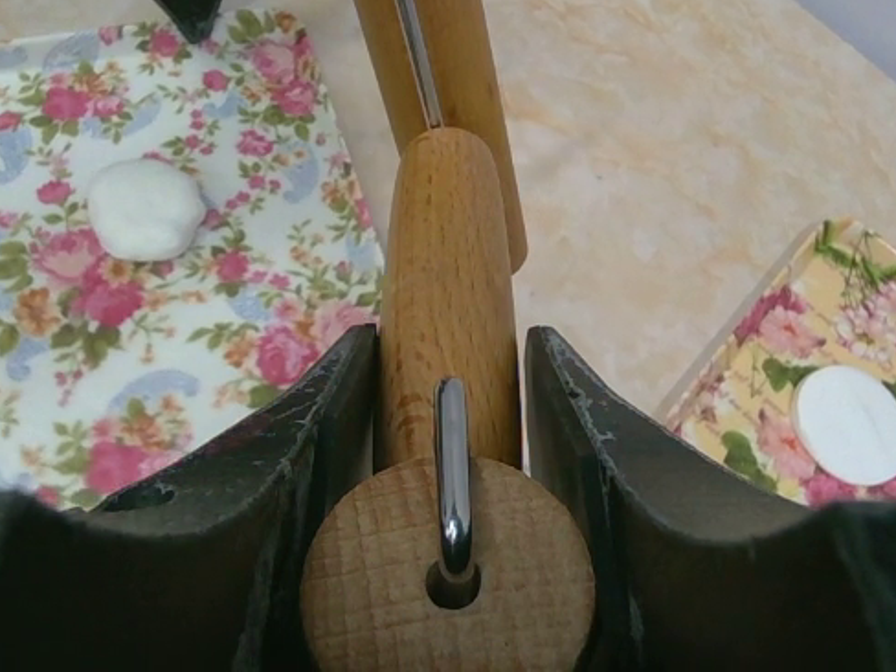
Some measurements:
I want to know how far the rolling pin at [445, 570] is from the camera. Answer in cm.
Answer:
8.1 cm
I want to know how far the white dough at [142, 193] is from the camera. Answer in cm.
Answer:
38.7 cm
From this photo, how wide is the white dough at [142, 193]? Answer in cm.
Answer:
5.3 cm
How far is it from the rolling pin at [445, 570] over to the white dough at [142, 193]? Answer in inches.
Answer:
13.8 in
